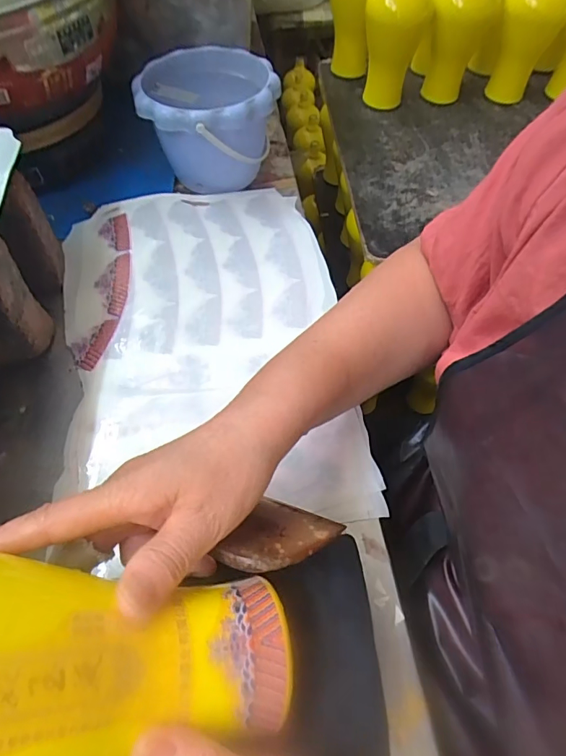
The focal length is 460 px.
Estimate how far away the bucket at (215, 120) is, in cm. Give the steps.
Endpoints: (131, 88), (281, 88)
Physical size ≈ 18.1 cm
Size in pixels = 281 - 131 = 150 px
Distance from the camera = focal length × physical size / size in pixels = 460 × 18.1 / 150 = 55.5 cm
